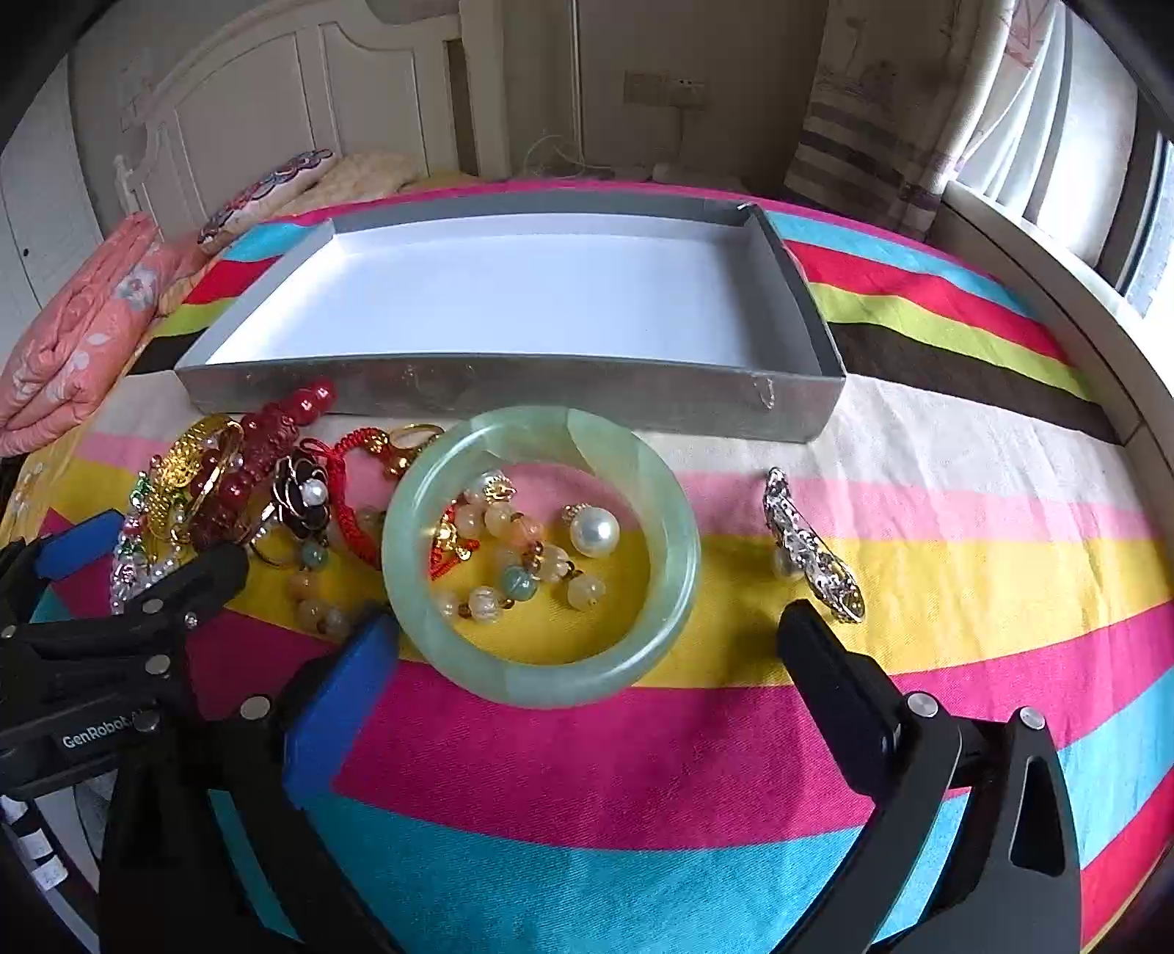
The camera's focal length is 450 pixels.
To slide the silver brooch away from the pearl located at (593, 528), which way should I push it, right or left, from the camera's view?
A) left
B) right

B

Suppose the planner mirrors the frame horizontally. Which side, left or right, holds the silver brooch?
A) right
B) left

B

